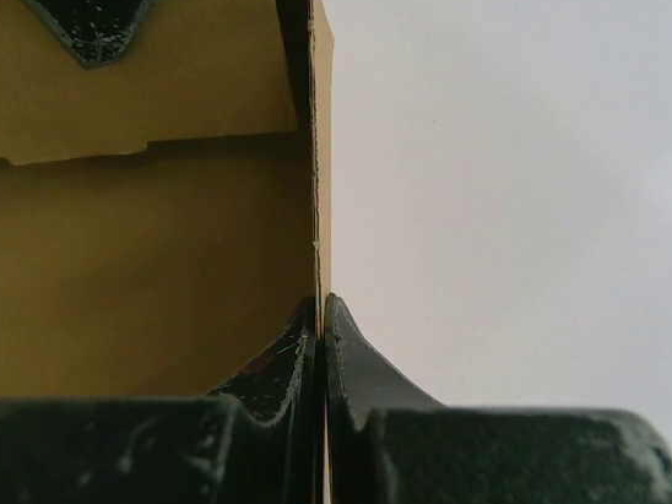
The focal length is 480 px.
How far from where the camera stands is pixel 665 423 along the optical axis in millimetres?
552

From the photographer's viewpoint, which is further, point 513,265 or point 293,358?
point 513,265

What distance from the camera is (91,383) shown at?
191mm

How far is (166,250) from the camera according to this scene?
0.193 metres

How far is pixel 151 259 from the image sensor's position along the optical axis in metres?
0.193

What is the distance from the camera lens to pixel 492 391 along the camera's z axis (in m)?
0.603

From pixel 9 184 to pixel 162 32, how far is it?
0.113m

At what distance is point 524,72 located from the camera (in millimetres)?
474

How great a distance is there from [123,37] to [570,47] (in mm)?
451

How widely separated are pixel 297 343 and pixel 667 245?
0.521m

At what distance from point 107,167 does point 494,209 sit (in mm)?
425

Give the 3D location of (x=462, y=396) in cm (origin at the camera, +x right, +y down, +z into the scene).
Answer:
(16.2, 18.5, 61.7)

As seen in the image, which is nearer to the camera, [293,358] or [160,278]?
[293,358]

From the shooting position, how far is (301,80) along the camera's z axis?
0.177 m

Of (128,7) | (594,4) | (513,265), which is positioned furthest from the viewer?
(513,265)

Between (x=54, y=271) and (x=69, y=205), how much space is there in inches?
1.11

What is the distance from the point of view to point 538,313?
55.3 centimetres

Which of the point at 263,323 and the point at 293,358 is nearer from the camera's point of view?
the point at 293,358

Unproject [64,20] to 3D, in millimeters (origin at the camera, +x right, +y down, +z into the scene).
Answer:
(-73, -63, 127)

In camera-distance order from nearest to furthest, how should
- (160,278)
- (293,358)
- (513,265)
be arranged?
1. (293,358)
2. (160,278)
3. (513,265)

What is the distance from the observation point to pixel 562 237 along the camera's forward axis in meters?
0.517

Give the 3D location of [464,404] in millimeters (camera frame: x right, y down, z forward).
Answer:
(165, 195, 620)

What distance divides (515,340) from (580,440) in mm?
581
